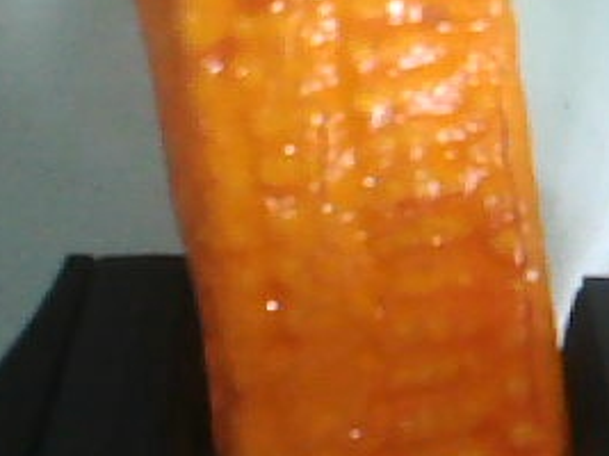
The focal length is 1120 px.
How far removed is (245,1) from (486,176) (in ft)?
0.086

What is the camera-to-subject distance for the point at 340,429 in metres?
0.099

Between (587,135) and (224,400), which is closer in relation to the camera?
(224,400)

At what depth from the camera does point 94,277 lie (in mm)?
107

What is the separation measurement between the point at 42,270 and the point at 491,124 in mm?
65

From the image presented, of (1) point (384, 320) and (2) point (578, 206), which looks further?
(2) point (578, 206)

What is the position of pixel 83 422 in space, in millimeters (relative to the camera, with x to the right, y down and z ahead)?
(-17, 15, 91)

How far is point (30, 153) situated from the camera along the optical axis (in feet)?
0.448

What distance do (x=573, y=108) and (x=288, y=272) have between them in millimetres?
62

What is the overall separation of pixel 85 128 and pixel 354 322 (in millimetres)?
54

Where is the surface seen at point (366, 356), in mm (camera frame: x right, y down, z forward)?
(5, 11, 98)

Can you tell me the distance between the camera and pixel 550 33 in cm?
14.1

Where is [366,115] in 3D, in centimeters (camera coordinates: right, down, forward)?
(0.5, -1.0, 9.5)

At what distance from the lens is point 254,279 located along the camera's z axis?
97 mm

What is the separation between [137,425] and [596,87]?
0.261 feet

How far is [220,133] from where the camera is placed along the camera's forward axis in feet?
0.315

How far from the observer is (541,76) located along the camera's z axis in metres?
0.142

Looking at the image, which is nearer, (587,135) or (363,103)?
(363,103)

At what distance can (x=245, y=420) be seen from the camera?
0.326ft

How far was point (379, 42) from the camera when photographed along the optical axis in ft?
0.312

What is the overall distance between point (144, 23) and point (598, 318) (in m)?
0.050
